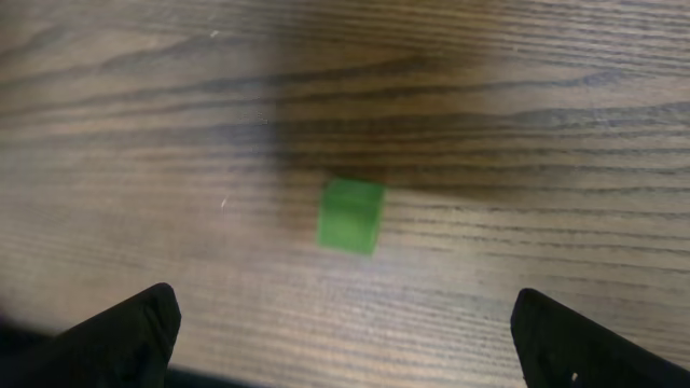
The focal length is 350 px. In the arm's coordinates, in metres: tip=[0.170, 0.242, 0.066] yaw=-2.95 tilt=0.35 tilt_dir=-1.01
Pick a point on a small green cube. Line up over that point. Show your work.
Small green cube: at (353, 216)
Going straight down, the gripper lands at: (373, 229)
Gap right in the image: about -0.008 m
Gap up in the image: about 0.006 m
Image right, in the arm's axes = (cos(yaw), sin(yaw)) = (cos(-2.95), sin(-2.95)) = (-0.982, -0.190)
Image up, in the arm's axes = (-sin(yaw), cos(yaw)) = (0.190, -0.982)
Move = gap right * image right + gap up * image up = -0.008 * (-0.982, -0.190) + 0.006 * (0.190, -0.982) = (0.009, -0.004) m
New position = tip + move = (0.170, 0.242) + (0.009, -0.004) = (0.179, 0.238) m
Distance to move = sqrt(0.009^2 + (-0.004)^2) = 0.010 m
Lined up to begin with (within 0.02 m)? 0.010 < 0.02, so yes
